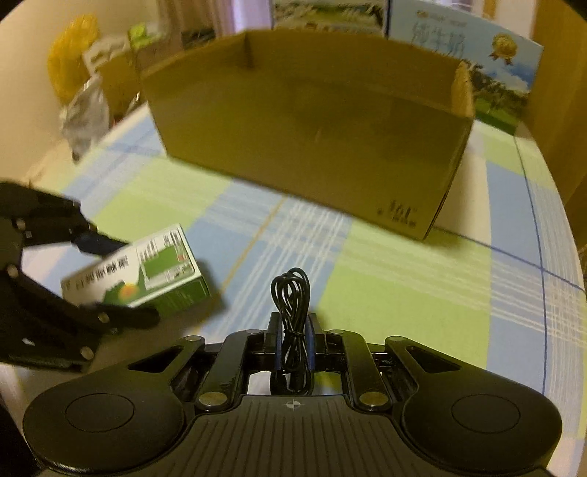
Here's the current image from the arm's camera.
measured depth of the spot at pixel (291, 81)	0.173 metres
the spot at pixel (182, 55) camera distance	0.268 metres
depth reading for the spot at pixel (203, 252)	0.246 metres
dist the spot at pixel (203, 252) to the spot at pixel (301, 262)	0.091 metres
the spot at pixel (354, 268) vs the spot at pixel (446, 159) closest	the spot at pixel (446, 159)
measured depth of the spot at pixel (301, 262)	0.234 metres
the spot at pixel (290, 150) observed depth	0.230 metres
